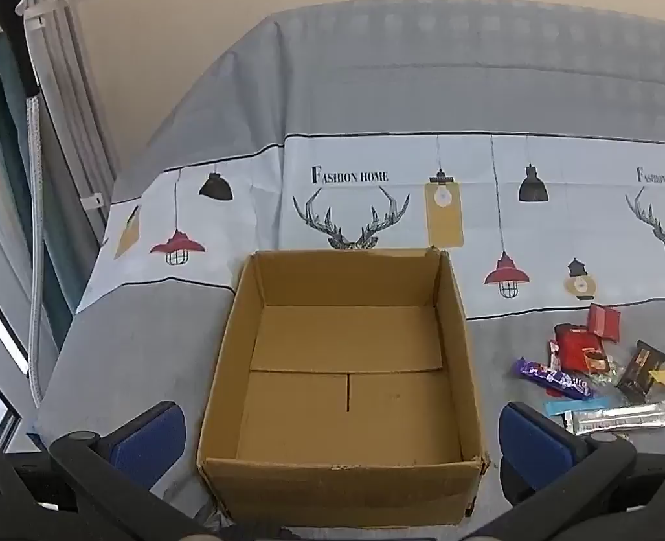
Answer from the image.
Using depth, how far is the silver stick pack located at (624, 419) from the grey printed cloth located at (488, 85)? about 59.4 centimeters
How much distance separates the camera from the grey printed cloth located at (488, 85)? about 78.9 centimeters
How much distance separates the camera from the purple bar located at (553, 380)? about 60.0 centimeters
